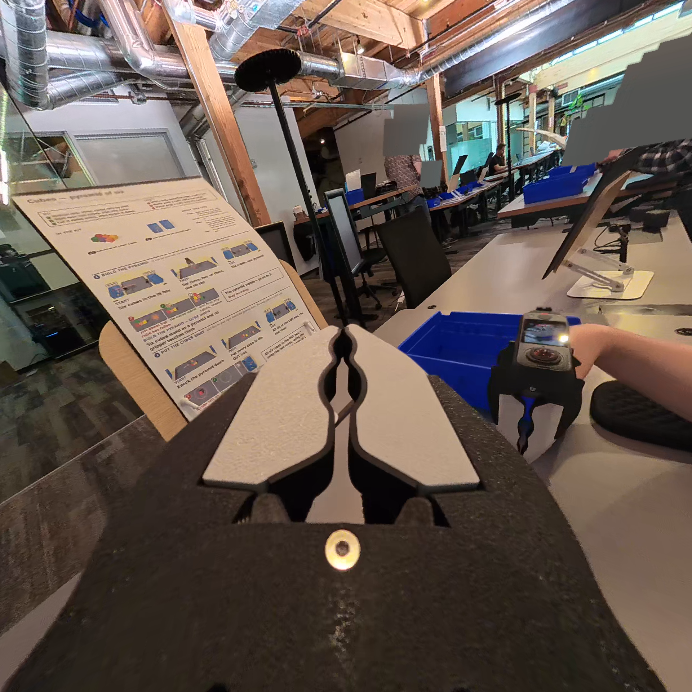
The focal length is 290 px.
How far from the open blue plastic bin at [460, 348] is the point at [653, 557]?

around 0.475 m

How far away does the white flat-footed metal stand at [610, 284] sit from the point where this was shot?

around 0.836 m

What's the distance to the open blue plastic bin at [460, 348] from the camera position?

around 0.721 m

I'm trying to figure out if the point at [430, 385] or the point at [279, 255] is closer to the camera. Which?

the point at [430, 385]

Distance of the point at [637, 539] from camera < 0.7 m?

yes

